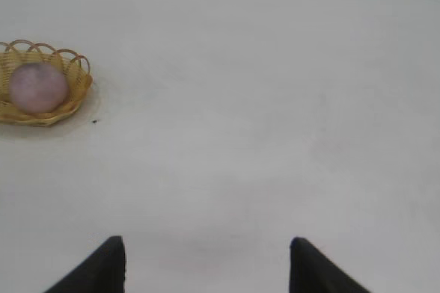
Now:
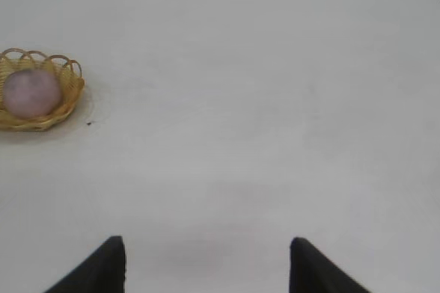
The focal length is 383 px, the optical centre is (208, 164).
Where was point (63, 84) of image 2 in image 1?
[71, 80]
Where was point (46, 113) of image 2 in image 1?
[51, 110]
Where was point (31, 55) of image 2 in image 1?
[38, 48]
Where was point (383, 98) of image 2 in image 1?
[394, 112]
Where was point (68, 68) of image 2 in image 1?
[76, 63]
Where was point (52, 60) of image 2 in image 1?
[60, 54]
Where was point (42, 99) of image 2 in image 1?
[48, 95]
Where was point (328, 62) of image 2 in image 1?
[339, 71]
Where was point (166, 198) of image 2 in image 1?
[170, 203]
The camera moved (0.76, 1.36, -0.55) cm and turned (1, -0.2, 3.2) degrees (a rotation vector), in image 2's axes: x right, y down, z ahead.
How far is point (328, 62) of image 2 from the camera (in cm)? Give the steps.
Match in image 1: (339, 71)
Lens distortion: small
Without the rotation = (339, 71) rotated by (-1, 0.2, -3.2) degrees = (335, 71)
Disparity in y = 71 - 62 = 9 px, too small to triangulate
Estimated depth ~ 51.1 cm
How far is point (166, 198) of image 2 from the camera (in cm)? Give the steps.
Match in image 1: (170, 203)
Lens distortion: small
Without the rotation = (170, 203) rotated by (-1, 0.2, -3.2) degrees = (174, 212)
Disparity in y = 212 - 198 = 14 px
Pixels from centre = 212 - 164 = 48 px
Depth = (focal length * move down - pixels from centre * move ahead) / disparity = (383 * 1.36 - 48 * (-0.55)) / 14 = (520.88 - (-26.4)) / 14 = 547.28 / 14 = 39.1 cm
